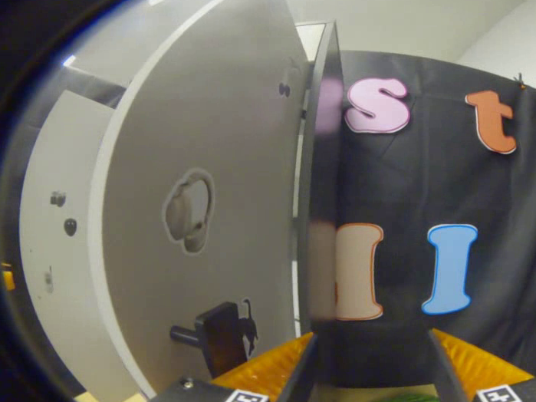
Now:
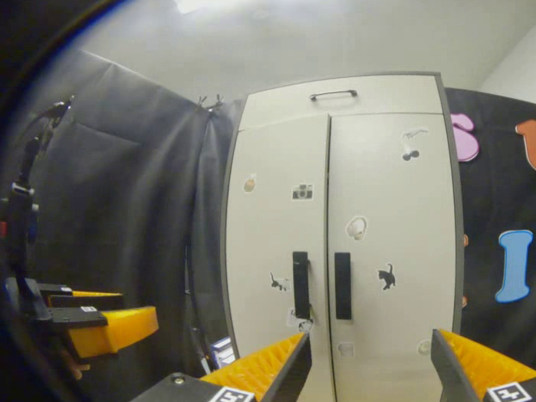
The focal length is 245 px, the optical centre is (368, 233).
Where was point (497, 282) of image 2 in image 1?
[424, 289]
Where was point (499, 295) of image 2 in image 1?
[427, 305]
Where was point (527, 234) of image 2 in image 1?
[469, 230]
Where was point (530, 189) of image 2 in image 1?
[478, 173]
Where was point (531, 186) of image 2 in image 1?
[480, 170]
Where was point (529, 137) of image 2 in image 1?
[483, 110]
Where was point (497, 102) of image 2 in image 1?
[446, 68]
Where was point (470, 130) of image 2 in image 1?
[401, 96]
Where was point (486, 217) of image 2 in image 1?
[413, 204]
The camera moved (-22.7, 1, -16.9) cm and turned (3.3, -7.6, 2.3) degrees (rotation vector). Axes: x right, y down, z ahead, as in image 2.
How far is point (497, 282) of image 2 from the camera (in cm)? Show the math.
Match in image 1: (424, 289)
Lens distortion: too large to triangulate
Estimated depth ≈ 83.1 cm
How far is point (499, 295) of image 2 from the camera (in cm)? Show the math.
Match in image 1: (427, 305)
Lens distortion: too large to triangulate
Estimated depth ≈ 83.0 cm
